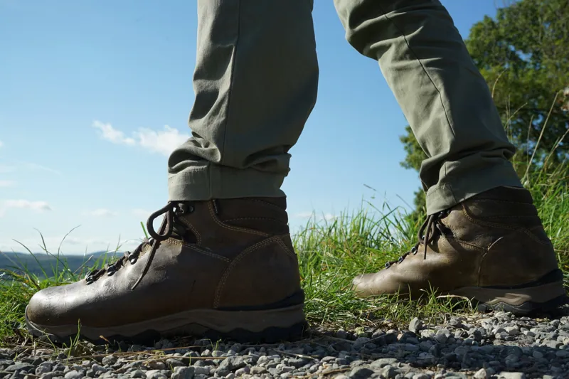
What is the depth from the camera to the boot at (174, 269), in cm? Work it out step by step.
Edges: (28, 303), (304, 303)
True size parallel to the image plane ≈ 31.1 cm
Apparent size = 304 - 28 = 276 px
Focal length ≈ 540 px
Depth = focal length * true size / apparent size = 540 * 31.1 / 276 = 60.8 cm
